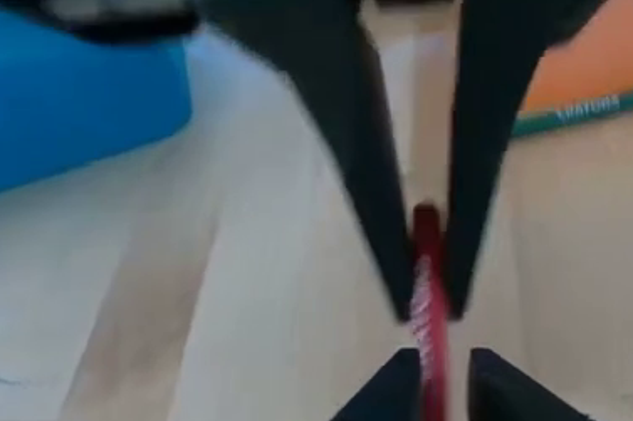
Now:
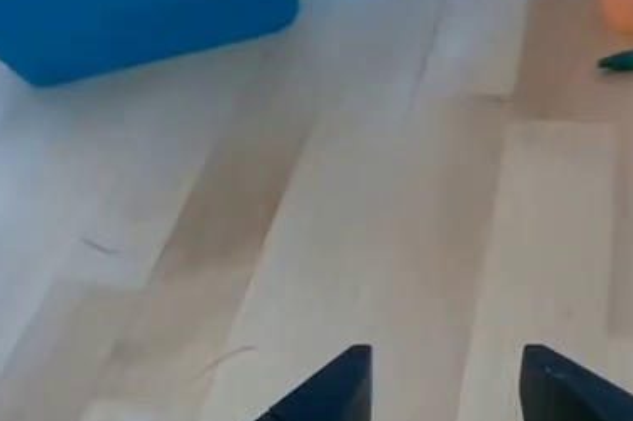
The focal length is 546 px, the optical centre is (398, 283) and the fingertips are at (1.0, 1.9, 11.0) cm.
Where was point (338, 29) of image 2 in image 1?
[234, 127]
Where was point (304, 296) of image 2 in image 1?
[230, 402]
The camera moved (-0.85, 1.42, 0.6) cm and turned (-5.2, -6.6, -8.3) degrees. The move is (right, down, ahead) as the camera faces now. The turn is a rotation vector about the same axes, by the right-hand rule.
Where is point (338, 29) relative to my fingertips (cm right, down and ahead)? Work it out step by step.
In image 1: (234, 127)
Lens distortion: small
With the camera's turn undone = (234, 127) rotated by (5.2, 6.6, 8.3) degrees = (324, 59)
Shift in y = 59 − 29 = 30 px
Pixels from centre = 59 − 283 = -224 px
Depth = (focal length × move down − pixels from centre × move ahead) ÷ shift = (546 × 1.42 − (-224) × 0.6) ÷ 30 = (775.32 − (-134.4)) ÷ 30 = 909.72 ÷ 30 = 30.3 cm
Right of the camera ≈ -3.3 cm
Down from the camera ≈ -14.3 cm
From the fingertips = (right, down, depth) − fingertips = (-3.3, -14.3, 30.3) − (1.0, 1.9, 11.0) = (-4.3, -16.2, 19.3) cm
Between the fingers? no
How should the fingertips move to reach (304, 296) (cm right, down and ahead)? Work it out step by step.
In image 1: (230, 402)
Lens distortion: small
With the camera's turn undone = (230, 402) rotated by (5.2, 6.6, 8.3) degrees = (287, 329)
Shift in y = 329 − 296 = 33 px
Pixels from centre = 329 − 283 = 46 px
Depth = (focal length × move down − pixels from centre × move ahead) ÷ shift = (546 × 1.42 − 46 × 0.6) ÷ 33 = (775.32 − 27.6) ÷ 33 = 747.72 ÷ 33 = 22.7 cm
Right of the camera = (x − centre x) × depth ÷ focal length = (304 − 398) × 22.7 ÷ 546 = -3.9 cm
Down from the camera = (y − centre y) × depth ÷ focal length = (296 − 283) × 22.7 ÷ 546 = 0.5 cm
From the fingertips = (right, down, depth) − fingertips = (-3.9, 0.5, 22.7) − (1.0, 1.9, 11.0) = (-4.9, -1.4, 11.7) cm
Between the fingers? no
